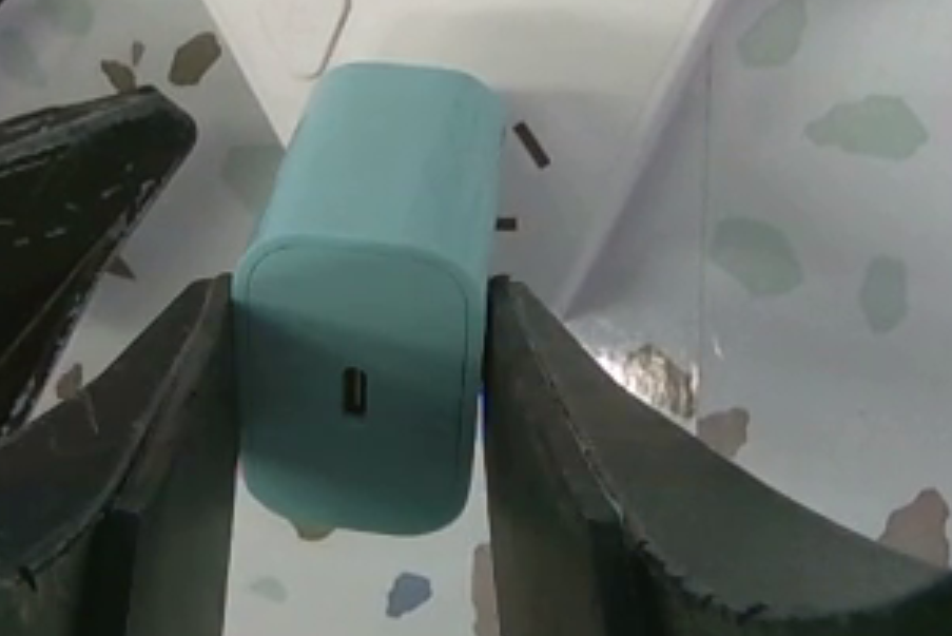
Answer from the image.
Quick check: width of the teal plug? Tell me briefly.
A grasp on the teal plug requires a jaw opening of about 2.6 cm.
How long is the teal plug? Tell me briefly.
Taking its longest dimension, the teal plug measures about 5.7 cm.
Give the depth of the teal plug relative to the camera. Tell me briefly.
In this image, the depth of the teal plug is roughly 13.0 cm.
